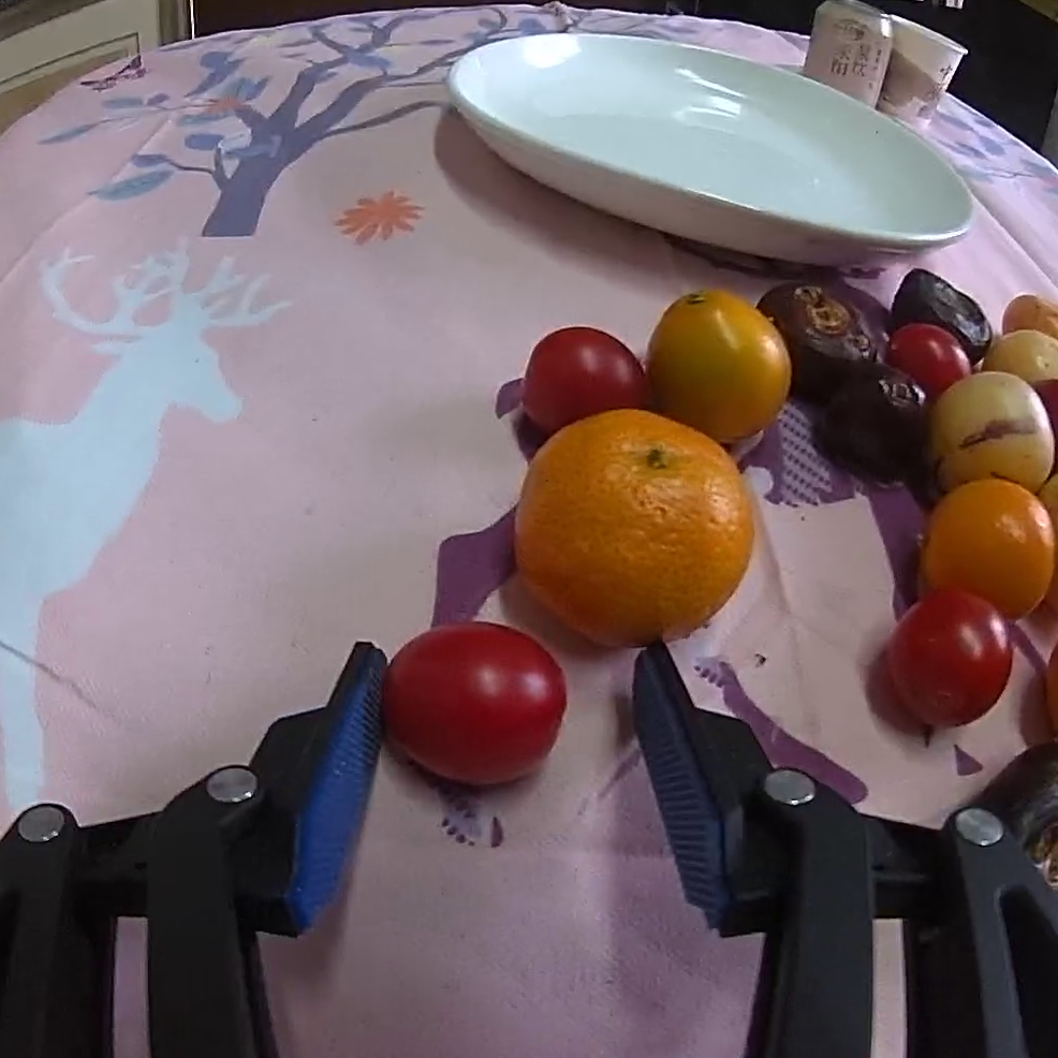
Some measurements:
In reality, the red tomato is 3.1 cm wide.
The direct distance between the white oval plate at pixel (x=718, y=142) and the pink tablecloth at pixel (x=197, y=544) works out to 30.2 cm.
